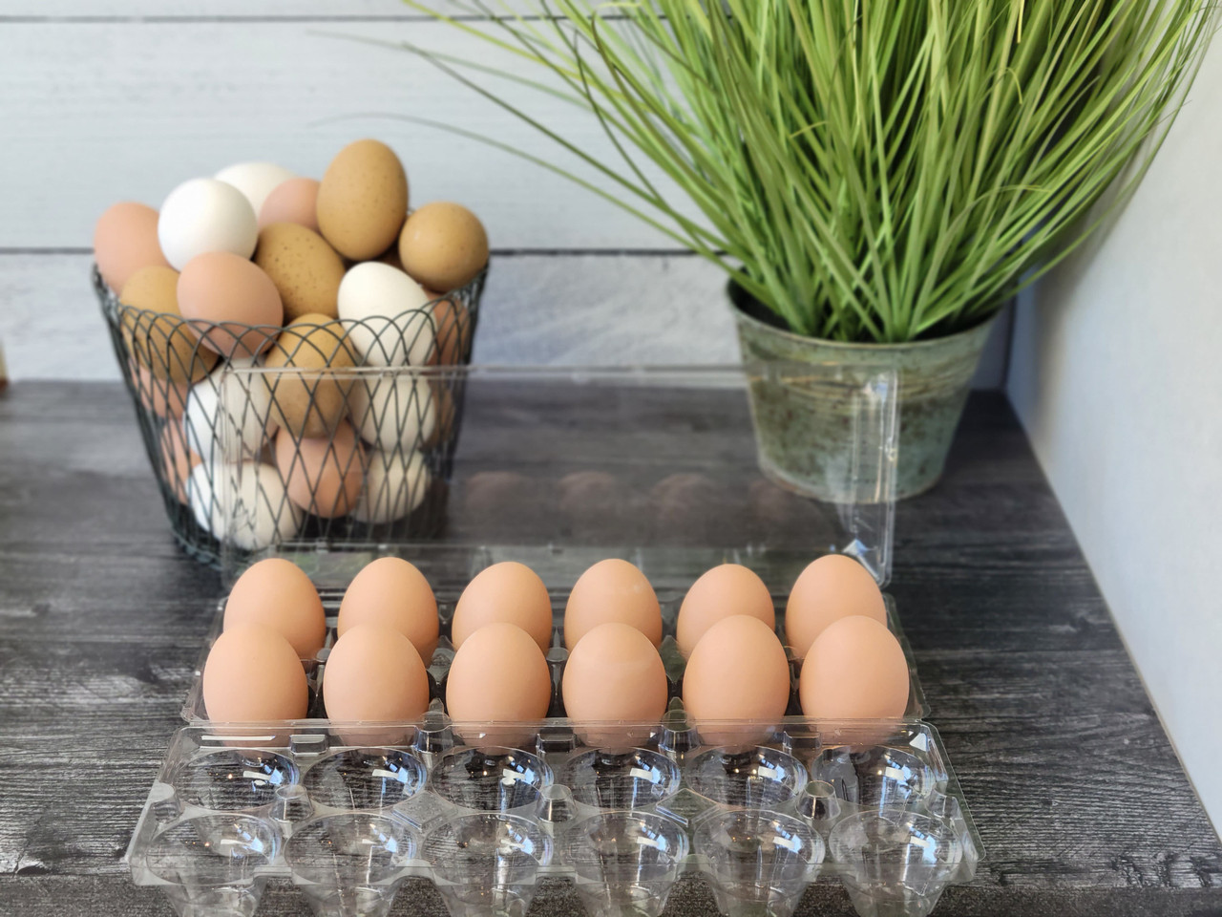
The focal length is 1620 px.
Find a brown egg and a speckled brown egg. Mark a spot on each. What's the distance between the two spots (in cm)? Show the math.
Brown egg: at (736, 679), depth ≈ 63.4 cm
Speckled brown egg: at (314, 387), depth ≈ 74.1 cm
Difference across the image ≈ 22.0 cm
Depth difference = 74.1 - 63.4 = 10.7 cm
Total distance = sqrt(difference across the image^2 + depth difference^2) = sqrt(22.0^2 + 10.7^2) = 24.5 cm
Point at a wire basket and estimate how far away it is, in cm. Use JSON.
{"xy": [298, 419], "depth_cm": 74.7}
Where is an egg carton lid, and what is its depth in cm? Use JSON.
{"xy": [605, 470], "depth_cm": 80.6}
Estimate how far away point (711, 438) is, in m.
0.839
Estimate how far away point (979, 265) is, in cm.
74.0
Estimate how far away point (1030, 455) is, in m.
0.895
